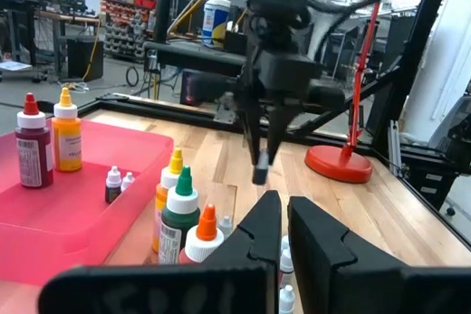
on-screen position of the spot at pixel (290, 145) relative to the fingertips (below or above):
above
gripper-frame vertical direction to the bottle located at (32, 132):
down
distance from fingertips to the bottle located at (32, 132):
15.7 in
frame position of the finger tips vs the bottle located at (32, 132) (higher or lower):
lower
